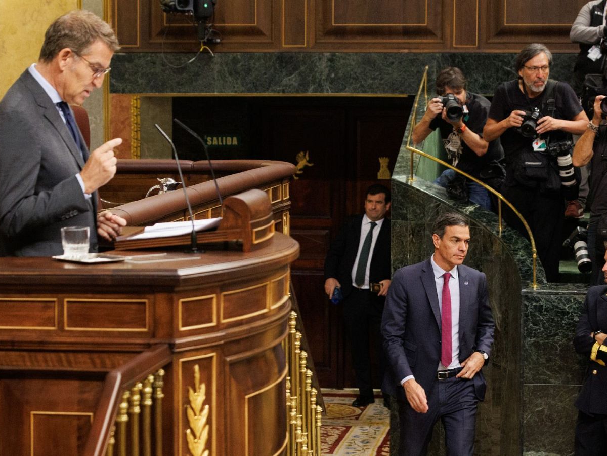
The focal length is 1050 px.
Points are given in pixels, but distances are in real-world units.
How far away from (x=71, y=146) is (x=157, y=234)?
1.12 ft

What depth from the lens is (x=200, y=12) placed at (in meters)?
7.84

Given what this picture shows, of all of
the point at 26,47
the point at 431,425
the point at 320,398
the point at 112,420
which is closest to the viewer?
the point at 112,420

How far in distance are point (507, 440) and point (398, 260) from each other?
134 cm

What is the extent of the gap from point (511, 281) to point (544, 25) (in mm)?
2672

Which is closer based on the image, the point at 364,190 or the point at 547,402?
the point at 547,402

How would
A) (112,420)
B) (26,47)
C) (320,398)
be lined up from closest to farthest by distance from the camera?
(112,420) < (320,398) < (26,47)

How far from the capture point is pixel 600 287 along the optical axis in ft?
17.0

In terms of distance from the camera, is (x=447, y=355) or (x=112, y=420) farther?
(x=447, y=355)

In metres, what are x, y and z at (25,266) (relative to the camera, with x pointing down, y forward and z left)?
(0.09, 2.37, 0.63)

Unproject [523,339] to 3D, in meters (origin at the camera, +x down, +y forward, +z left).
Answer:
(0.61, 5.75, -1.21)

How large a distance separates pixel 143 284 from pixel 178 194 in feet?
4.27

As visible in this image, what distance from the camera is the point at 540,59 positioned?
5.64 m

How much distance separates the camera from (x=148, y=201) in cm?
339

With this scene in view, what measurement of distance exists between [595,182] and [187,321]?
356 cm

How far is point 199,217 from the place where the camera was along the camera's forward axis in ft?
14.2

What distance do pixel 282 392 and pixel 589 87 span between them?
12.8 ft

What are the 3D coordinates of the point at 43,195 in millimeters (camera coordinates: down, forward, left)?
(-80, 2602, 644)

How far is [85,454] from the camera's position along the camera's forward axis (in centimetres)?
214

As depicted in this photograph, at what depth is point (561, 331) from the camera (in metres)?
5.70

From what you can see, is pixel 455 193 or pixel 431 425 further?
pixel 455 193

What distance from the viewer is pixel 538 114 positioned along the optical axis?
570 cm

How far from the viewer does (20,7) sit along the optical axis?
28.5 feet
